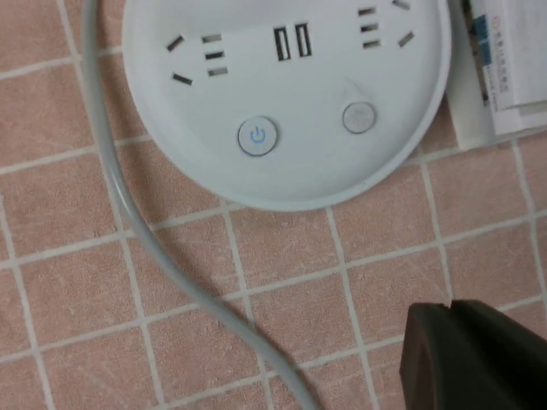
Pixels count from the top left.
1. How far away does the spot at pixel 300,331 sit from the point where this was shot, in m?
0.251 metres.
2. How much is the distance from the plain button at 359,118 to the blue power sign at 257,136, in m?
0.046 metres.
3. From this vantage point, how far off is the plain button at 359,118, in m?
0.227 metres.
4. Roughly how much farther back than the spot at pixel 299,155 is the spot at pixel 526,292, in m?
0.043 metres.
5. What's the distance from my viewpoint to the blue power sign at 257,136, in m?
0.219 metres.
